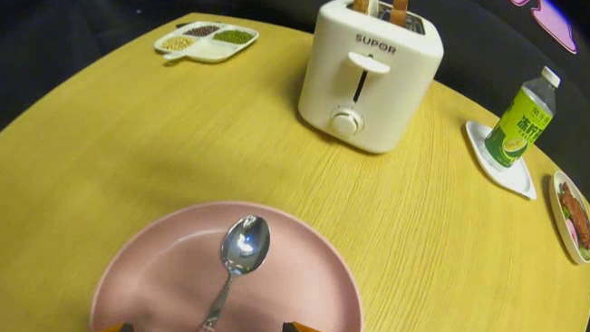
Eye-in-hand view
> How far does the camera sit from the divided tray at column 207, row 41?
49.5 centimeters
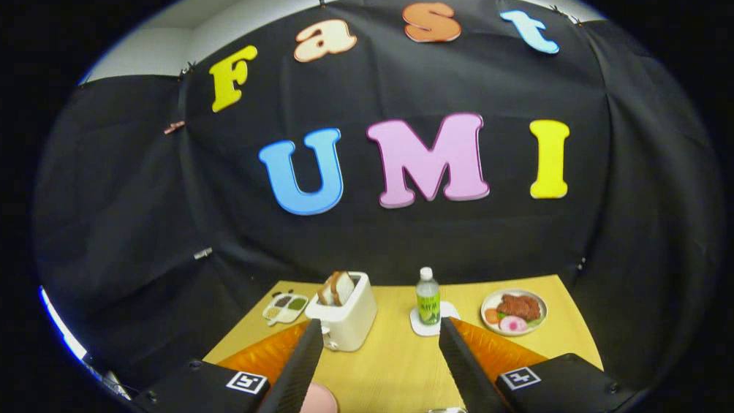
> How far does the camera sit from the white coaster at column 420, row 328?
58.0 centimeters
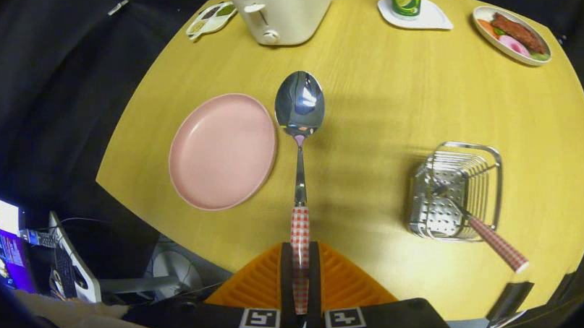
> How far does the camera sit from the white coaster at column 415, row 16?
33.0 centimeters
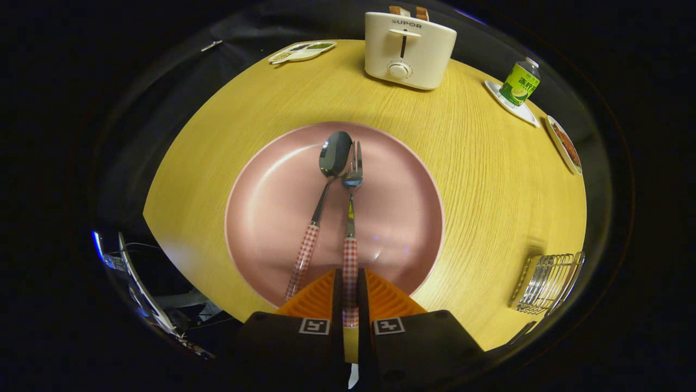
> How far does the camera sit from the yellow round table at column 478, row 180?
17.5 centimeters
